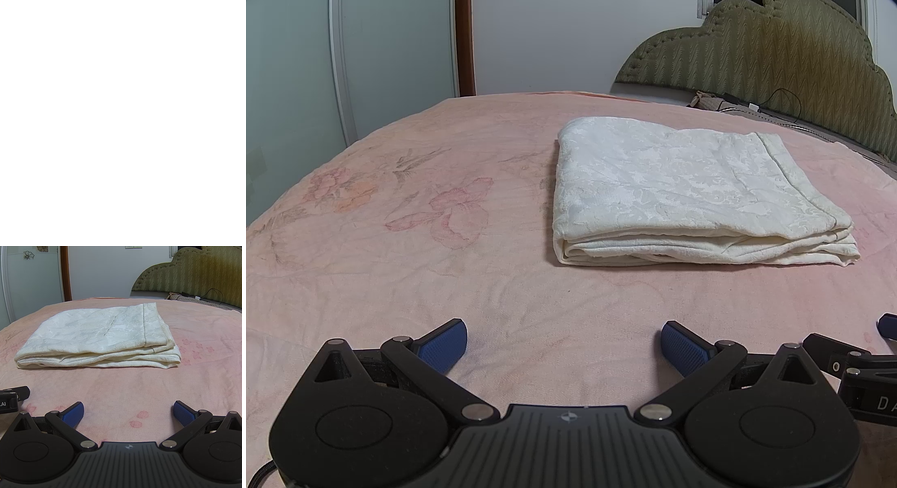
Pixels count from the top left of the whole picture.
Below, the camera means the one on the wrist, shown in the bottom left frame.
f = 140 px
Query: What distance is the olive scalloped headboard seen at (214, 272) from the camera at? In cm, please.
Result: 98.3 centimetres
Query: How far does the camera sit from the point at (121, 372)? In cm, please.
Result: 18.8 centimetres
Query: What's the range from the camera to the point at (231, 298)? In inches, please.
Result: 42.7 inches
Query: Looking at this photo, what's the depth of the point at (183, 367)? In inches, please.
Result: 7.5 inches
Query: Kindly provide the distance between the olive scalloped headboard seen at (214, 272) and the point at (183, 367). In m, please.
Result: 1.590 metres
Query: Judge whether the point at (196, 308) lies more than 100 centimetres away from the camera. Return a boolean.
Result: False
